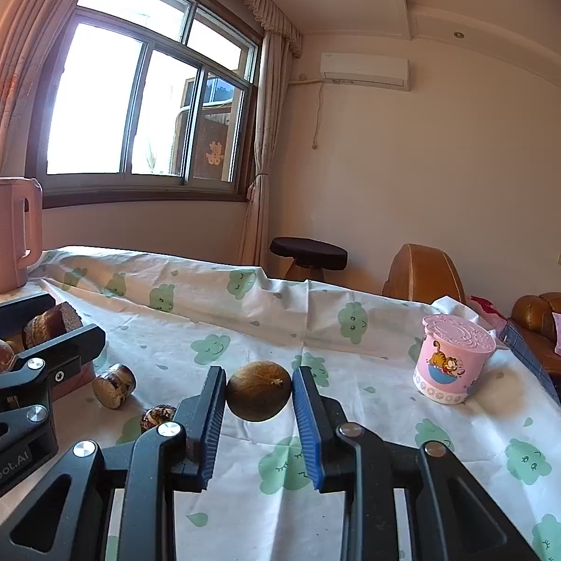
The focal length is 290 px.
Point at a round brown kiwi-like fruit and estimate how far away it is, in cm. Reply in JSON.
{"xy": [259, 396], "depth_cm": 11.1}
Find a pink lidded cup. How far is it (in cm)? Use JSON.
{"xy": [457, 358], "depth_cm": 25.6}
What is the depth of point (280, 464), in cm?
19.4
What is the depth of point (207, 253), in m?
2.108
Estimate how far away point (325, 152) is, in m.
2.224
